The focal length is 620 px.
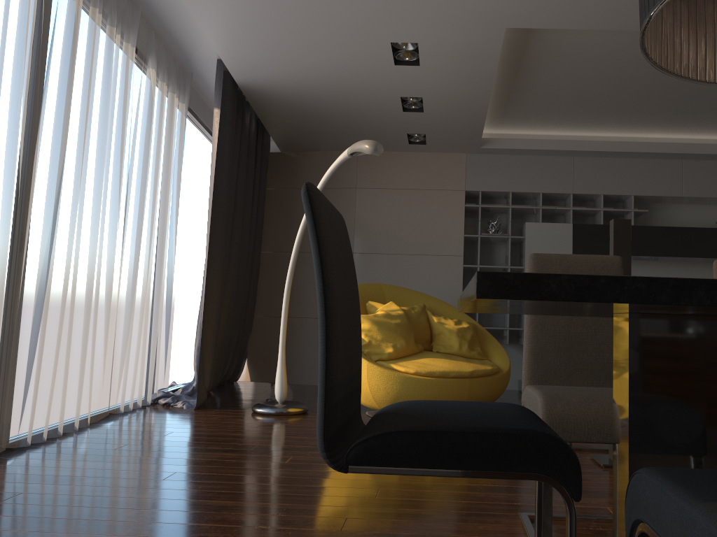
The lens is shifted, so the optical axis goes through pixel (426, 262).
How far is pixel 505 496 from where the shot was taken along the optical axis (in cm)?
247

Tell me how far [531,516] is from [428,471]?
3.97 feet

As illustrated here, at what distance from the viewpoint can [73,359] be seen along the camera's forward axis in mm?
3458

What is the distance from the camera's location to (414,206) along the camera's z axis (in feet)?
21.3

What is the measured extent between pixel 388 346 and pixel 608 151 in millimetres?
3402

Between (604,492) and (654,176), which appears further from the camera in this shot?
(654,176)

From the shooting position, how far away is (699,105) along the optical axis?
5.47m

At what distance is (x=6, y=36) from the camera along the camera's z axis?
2697mm

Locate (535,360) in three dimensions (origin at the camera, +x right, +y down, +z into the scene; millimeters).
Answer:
(394, 355, 2229)

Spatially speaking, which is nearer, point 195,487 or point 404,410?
point 404,410

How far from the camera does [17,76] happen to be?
2762 mm

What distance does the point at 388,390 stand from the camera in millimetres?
3997

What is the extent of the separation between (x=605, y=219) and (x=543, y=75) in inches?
93.8

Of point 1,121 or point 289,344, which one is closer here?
point 1,121

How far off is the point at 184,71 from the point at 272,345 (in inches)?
114

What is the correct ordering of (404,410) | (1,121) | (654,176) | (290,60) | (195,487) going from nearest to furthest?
(404,410) → (195,487) → (1,121) → (290,60) → (654,176)

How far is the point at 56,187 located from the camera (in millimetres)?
3099

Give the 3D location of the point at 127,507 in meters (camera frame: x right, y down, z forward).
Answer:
(-1.05, 0.87, 2.17)

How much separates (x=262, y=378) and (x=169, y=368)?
158 cm

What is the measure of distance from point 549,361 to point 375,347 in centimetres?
222

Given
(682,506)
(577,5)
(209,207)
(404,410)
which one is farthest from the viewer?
(209,207)

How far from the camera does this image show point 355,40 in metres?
4.01

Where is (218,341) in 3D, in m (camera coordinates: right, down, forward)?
(-1.82, 0.70, 5.41)
